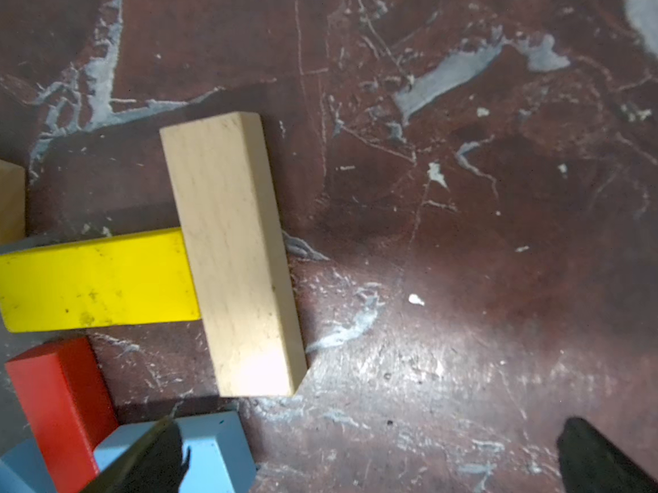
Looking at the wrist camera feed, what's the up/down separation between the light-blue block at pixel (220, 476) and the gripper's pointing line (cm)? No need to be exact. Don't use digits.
six centimetres down

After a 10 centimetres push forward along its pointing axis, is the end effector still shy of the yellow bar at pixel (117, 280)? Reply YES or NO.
NO

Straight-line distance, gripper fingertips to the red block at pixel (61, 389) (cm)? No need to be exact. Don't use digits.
fourteen centimetres

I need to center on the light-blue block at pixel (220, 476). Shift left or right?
left

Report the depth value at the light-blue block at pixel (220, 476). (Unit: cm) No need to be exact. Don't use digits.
fourteen centimetres

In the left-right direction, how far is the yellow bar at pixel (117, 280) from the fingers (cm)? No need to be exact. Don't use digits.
nine centimetres left

